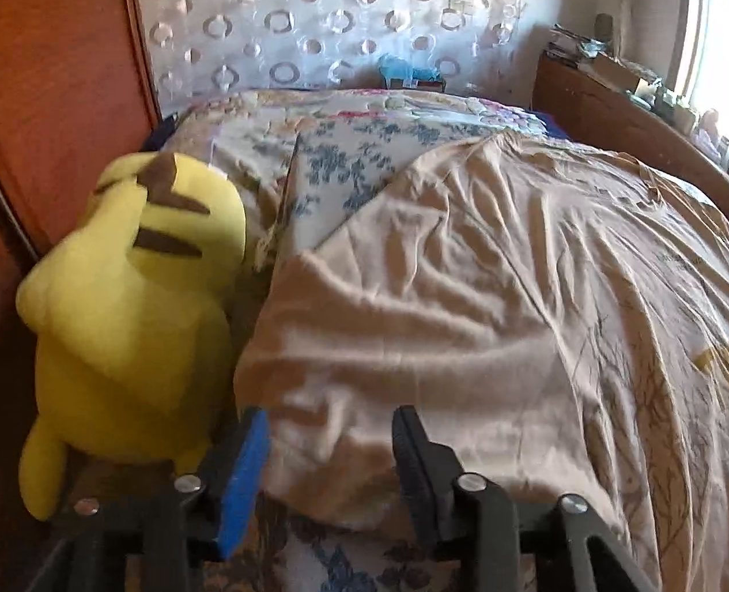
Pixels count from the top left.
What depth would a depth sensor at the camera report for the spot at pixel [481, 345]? 152 mm.
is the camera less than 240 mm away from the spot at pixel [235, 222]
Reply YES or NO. NO.
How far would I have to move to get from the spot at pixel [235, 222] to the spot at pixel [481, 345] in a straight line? 369 mm.
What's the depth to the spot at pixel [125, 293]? 241 mm.
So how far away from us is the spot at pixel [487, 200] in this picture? 224 mm.
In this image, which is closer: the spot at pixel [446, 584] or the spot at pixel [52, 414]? The spot at pixel [446, 584].
